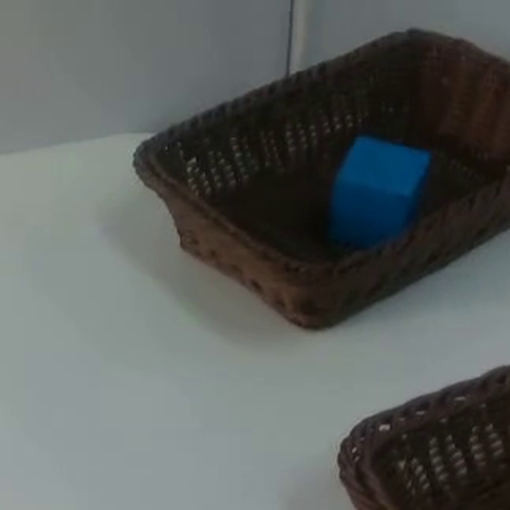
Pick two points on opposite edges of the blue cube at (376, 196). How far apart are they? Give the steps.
Actual size: about 5.4 cm
Endpoints: (332, 185), (416, 206)
Size in pixels = sqrt((416 - 332)^2 + (206 - 185)^2) = 87 px
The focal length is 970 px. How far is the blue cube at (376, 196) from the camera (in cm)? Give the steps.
Distance = focal length * actual size / size in pixels = 970 * 5.4 / 87 = 60.2 cm
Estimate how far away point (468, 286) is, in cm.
64.0
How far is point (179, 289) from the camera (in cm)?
65.0
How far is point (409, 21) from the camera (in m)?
0.791
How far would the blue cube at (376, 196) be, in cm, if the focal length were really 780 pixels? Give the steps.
Distance = focal length * actual size / size in pixels = 780 * 5.4 / 87 = 48.4 cm
